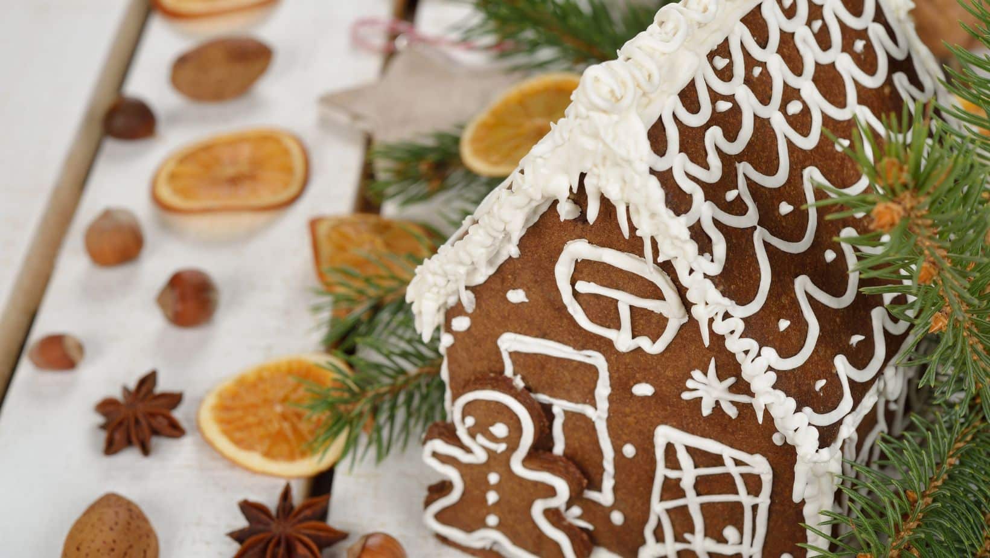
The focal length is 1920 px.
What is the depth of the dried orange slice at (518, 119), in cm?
68.5
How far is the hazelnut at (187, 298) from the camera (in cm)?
67.3
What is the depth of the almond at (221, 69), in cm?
75.5
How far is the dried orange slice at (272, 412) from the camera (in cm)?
64.6
